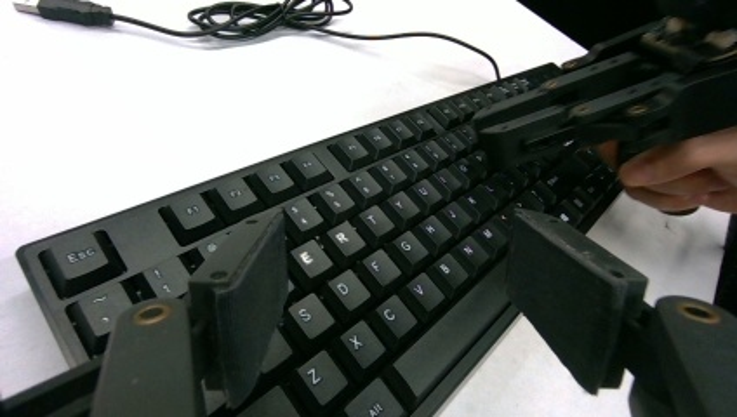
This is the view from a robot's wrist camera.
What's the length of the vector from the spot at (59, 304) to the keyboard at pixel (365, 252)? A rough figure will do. roughly 11 centimetres
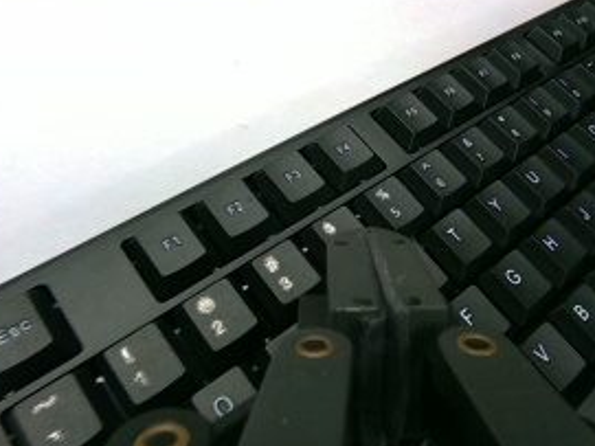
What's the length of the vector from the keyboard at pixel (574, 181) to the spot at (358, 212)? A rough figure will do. roughly 7 centimetres
